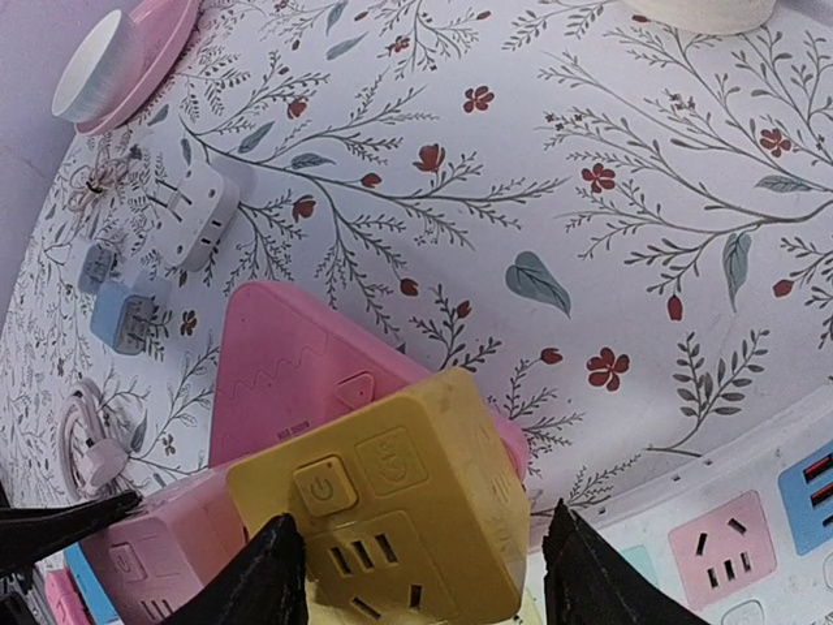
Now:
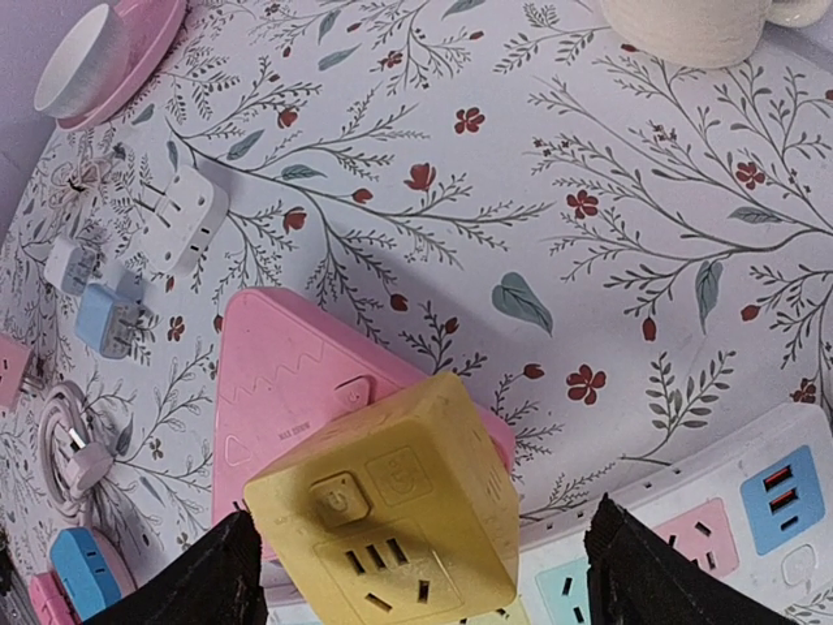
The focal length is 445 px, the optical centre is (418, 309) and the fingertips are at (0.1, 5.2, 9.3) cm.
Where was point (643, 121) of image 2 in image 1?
[659, 91]
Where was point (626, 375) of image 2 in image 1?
[651, 358]
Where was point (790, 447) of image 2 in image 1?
[831, 433]
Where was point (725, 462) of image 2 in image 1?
[761, 452]
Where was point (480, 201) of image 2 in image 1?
[492, 179]
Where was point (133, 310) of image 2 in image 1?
[147, 306]
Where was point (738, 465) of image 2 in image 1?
[775, 454]
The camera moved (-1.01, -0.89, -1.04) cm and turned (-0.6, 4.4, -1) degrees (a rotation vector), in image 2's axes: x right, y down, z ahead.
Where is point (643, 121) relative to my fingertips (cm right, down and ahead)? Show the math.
Match in image 1: (659, 91)
Lens distortion: too large to triangulate
Depth by eye ≈ 18.7 cm
Right of the camera ≈ 11.1 cm
Down from the camera ≈ -9.3 cm
Offset = (right, down, depth) − fingertips = (11.1, -9.3, 18.7) − (0.1, 5.2, 9.3) = (11.0, -14.5, 9.4) cm
If I closed now, would that point be between the fingertips? no
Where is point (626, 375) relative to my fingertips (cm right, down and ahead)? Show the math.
Match in image 1: (651, 358)
Lens distortion: significant, but it mostly cancels in the depth
Without the rotation = (651, 358) rotated by (0.6, -4.4, 1) degrees = (608, 355)
Parallax in y = 355 − 375 = -20 px
Pixels from centre = 355 − 309 = 46 px
Depth = (focal length × move down − pixels from centre × move ahead) ÷ parallax = (445 × (-0.89) − 46 × (-1.04)) ÷ (-20) = (-396.05 − (-47.84)) ÷ (-20) = -348.21 ÷ (-20) = 17.4 cm
Right of the camera ≈ 8.9 cm
Down from the camera ≈ 2.8 cm
Offset = (right, down, depth) − fingertips = (8.9, 2.8, 17.4) − (0.1, 5.2, 9.3) = (8.8, -2.4, 8.1) cm
If I closed now, would that point be between the fingertips? no
